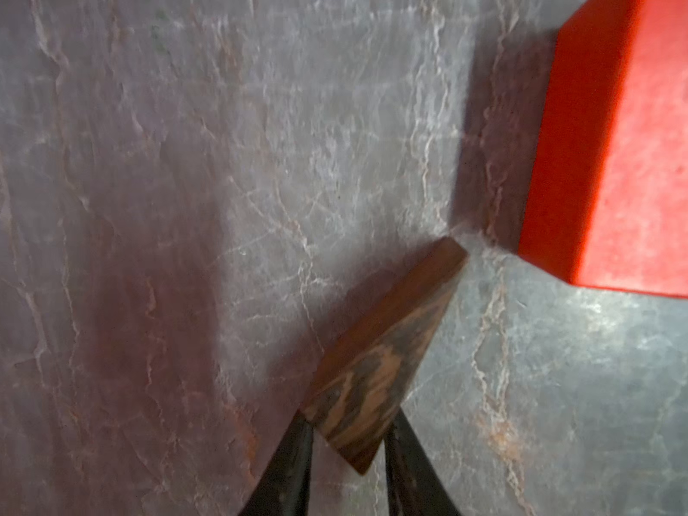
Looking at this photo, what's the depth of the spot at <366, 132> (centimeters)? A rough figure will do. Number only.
9

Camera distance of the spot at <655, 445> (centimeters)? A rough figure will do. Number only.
9

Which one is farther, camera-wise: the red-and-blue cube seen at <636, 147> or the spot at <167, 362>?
spot at <167, 362>

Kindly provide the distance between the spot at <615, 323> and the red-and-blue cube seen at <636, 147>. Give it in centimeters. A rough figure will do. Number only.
6

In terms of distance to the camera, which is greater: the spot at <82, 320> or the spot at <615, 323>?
spot at <82, 320>

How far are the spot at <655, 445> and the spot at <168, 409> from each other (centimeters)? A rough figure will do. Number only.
18

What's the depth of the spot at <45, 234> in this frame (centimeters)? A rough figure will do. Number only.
12

